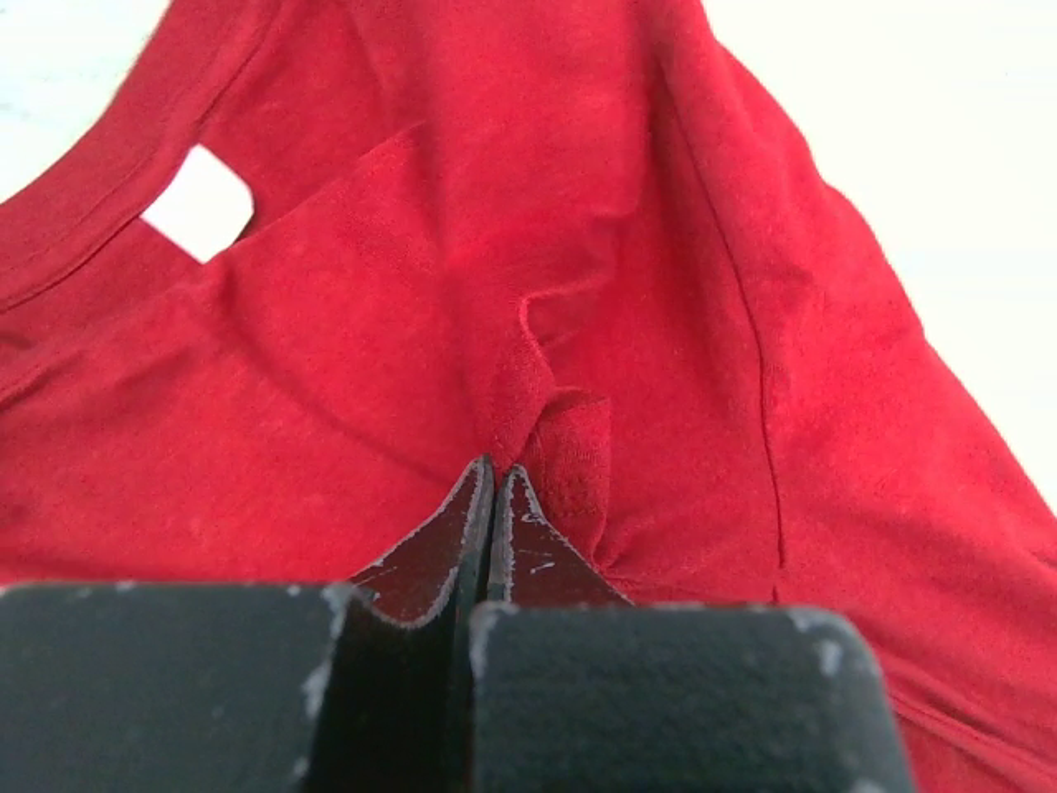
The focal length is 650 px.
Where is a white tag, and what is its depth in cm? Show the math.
Location: (203, 210)
Opposite edges: (176, 243), (231, 170)
Apparent size = √((231 − 176)² + (243 − 170)²) = 91 px
Real size ≈ 2.7 cm
Distance = focal length × real size ÷ apparent size = 650 × 2.7 ÷ 91 = 19.3 cm
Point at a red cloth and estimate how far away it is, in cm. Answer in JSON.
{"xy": [545, 240], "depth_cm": 19.1}
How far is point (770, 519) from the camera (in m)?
0.20
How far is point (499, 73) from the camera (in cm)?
19.4
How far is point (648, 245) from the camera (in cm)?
20.0
